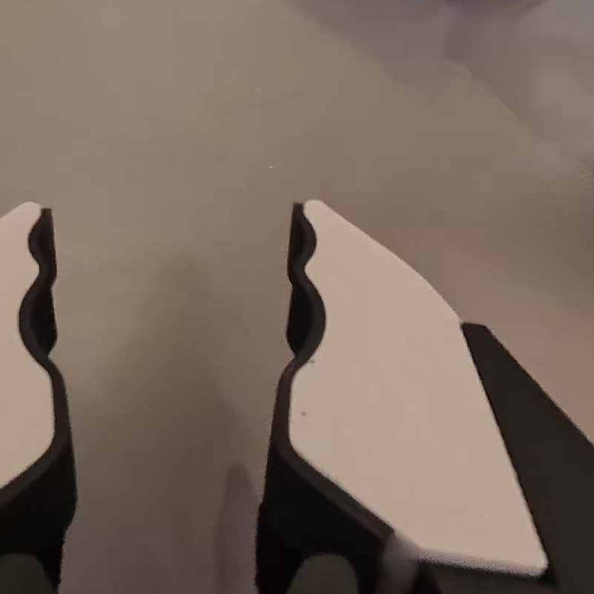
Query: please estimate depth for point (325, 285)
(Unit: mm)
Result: Maybe 102 mm.
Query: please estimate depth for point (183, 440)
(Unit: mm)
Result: Maybe 200 mm.
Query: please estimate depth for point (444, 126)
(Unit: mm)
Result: Maybe 313 mm.
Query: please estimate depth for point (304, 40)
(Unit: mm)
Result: Maybe 308 mm.
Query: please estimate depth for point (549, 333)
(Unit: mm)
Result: Maybe 276 mm.
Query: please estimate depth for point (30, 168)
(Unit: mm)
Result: Maybe 221 mm.
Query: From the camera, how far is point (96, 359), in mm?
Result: Estimated at 200 mm.
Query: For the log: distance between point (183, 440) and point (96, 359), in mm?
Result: About 40 mm apart.
